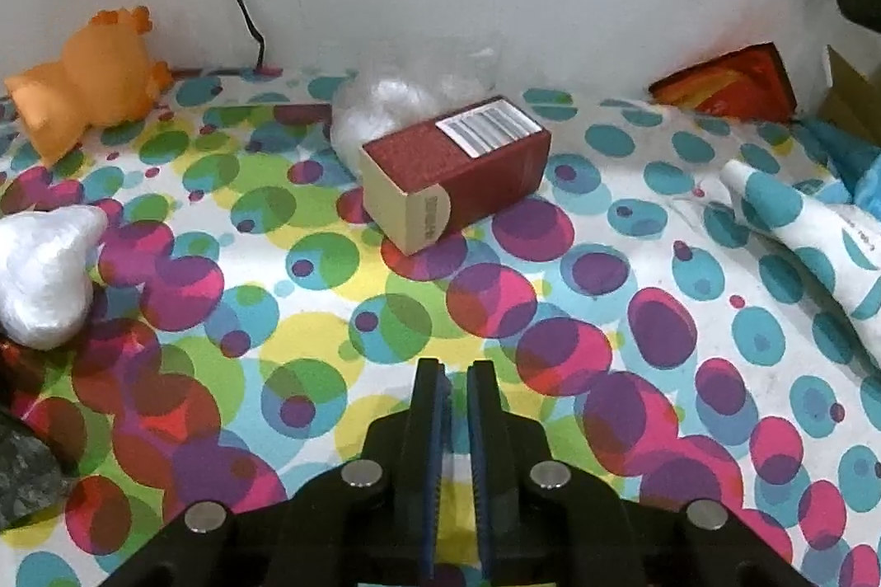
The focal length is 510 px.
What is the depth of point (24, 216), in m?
0.119
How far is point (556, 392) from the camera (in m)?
0.138
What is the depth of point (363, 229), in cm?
17.5
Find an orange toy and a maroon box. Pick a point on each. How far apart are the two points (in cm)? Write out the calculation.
Orange toy: at (101, 83), depth ≈ 17.9 cm
Maroon box: at (436, 176), depth ≈ 15.3 cm
Gap across the image ≈ 16.0 cm
Depth gap = 17.9 − 15.3 = 2.6 cm
Straight-line distance = √(gap across the image² + depth gap²) = √(16.0² + 2.6²) = 16.2 cm
